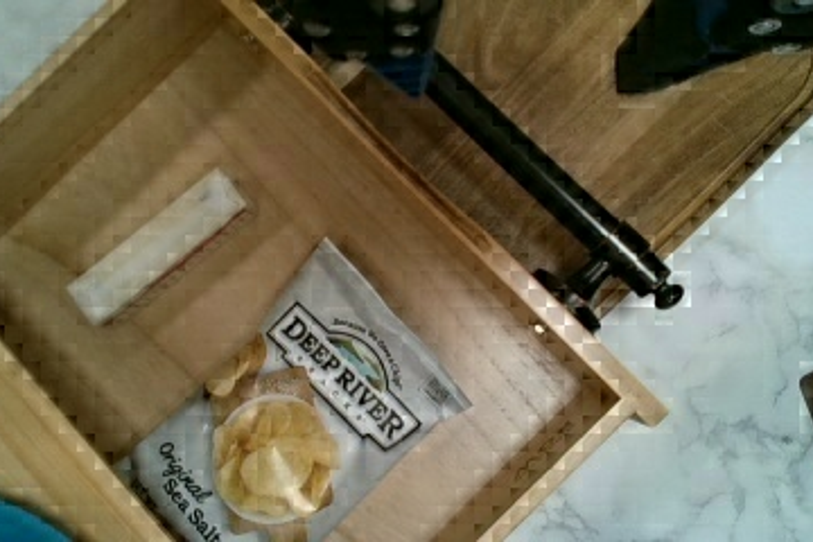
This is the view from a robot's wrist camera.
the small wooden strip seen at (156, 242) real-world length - 115 millimetres
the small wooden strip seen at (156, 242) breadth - 31 millimetres
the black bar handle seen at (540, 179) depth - 378 millimetres
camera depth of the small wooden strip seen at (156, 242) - 412 millimetres
